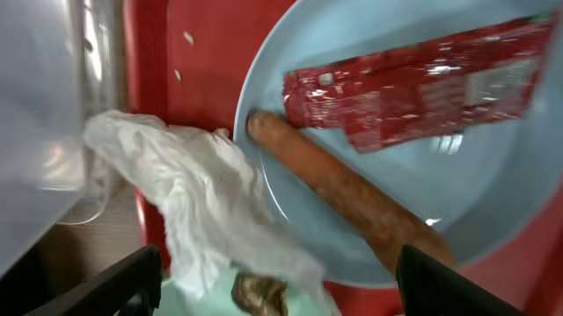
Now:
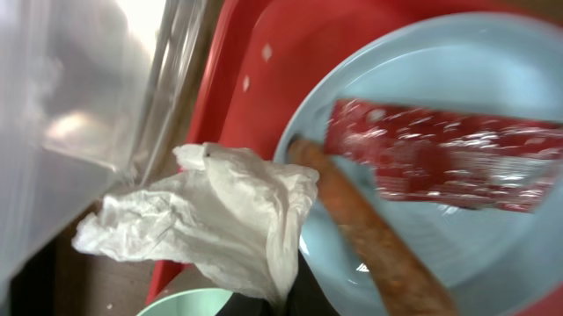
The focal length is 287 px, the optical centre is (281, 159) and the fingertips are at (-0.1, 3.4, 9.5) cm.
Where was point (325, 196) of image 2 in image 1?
[292, 165]
